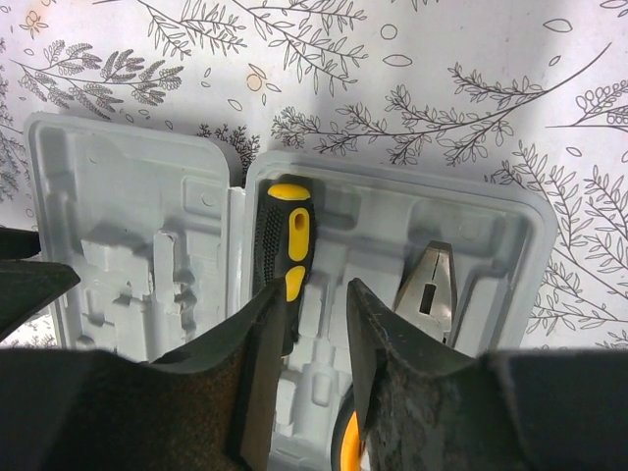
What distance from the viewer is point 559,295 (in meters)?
0.160

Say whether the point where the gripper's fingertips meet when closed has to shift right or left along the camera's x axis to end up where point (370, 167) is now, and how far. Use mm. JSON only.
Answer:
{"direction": "right", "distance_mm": 23}

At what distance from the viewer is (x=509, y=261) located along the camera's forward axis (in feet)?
0.532

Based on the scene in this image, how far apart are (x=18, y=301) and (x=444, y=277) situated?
0.668 ft

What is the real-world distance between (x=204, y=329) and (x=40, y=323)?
147mm

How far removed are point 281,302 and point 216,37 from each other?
0.410 ft

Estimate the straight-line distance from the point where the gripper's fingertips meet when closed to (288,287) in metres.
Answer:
0.025

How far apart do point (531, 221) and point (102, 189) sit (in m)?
0.221

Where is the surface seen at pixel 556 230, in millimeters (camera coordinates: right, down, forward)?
(96, -4, 153)

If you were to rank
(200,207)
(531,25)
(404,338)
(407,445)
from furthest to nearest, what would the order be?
(200,207) → (531,25) → (404,338) → (407,445)

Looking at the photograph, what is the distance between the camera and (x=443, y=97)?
15.1 centimetres

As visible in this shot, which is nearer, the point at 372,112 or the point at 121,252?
the point at 372,112

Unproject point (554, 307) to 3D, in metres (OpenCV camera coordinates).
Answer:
(0.101, 0.029, 0.162)

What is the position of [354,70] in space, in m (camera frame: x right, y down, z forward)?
(0.015, -0.070, 0.158)

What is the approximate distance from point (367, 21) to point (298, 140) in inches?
2.20

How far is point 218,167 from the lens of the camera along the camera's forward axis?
0.602 feet

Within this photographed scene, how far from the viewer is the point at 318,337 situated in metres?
0.189

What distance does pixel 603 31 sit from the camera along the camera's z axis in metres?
0.129

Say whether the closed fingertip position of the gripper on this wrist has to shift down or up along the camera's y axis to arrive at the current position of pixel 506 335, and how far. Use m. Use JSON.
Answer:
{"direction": "down", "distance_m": 0.024}

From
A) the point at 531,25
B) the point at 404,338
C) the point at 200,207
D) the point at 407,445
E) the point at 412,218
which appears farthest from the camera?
the point at 200,207

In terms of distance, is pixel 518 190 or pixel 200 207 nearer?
pixel 518 190

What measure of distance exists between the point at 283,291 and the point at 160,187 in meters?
0.110

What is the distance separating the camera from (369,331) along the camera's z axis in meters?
0.095

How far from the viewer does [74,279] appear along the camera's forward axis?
0.205 meters

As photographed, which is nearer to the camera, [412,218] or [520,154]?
[520,154]

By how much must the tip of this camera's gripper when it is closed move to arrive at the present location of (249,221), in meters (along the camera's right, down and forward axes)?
(-0.030, -0.027, 0.026)

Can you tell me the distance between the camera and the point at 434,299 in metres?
0.162
